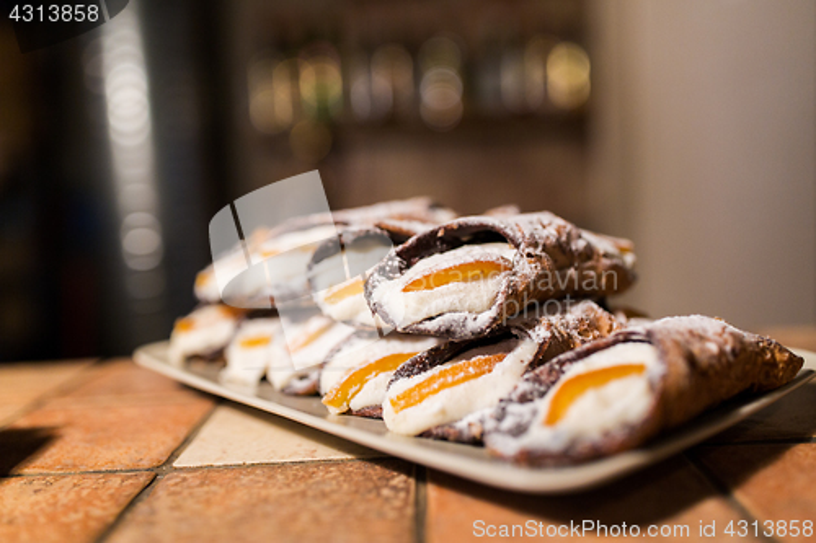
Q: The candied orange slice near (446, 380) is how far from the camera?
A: 31.6 cm.
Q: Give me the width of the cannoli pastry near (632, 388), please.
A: 4.2 cm.
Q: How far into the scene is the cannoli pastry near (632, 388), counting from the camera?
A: 27.0 cm.
